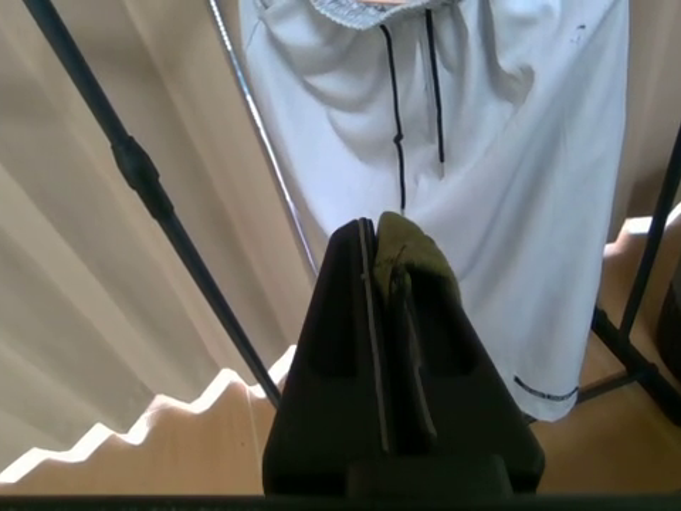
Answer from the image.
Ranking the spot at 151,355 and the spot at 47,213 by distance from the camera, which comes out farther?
spot at 151,355
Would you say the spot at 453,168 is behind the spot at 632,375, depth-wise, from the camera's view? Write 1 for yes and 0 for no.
0
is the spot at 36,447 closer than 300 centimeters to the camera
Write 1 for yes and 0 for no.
1
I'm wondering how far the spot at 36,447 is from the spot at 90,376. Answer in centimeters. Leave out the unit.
34.0
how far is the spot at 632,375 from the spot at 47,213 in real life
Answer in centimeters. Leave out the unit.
125.8
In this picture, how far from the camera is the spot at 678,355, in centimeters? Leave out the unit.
98.2
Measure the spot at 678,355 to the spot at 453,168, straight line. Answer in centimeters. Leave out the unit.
82.5
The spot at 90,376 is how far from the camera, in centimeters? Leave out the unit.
113.0
